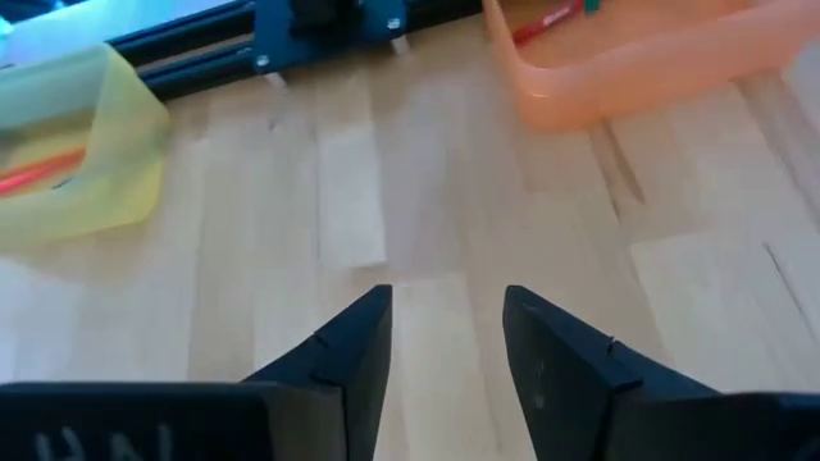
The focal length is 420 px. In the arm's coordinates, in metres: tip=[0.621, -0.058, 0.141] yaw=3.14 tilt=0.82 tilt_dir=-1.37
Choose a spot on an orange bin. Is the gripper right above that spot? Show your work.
Orange bin: pixel (628, 58)
Spot straight below the gripper: (486, 373)
Offset right in the image: about 0.089 m
Offset up in the image: about 0.143 m
Image right, in the arm's axes = (cos(yaw), sin(yaw)) = (cos(3.14), sin(3.14)) = (-1.000, 0.002)
Image up, in the arm's axes = (-sin(yaw), cos(yaw)) = (-0.002, -1.000)
Move = offset right * image right + offset up * image up = 0.089 * (-1.000, 0.002) + 0.143 * (-0.002, -1.000) = (-0.089, -0.143) m
New position = tip + move = (0.621, -0.058) + (-0.089, -0.143) = (0.532, -0.201) m
Distance to move = sqrt((-0.089)^2 + (-0.143)^2) = 0.168 m
Lined up (within 0.02 m)? 0.168 >= 0.02, so no
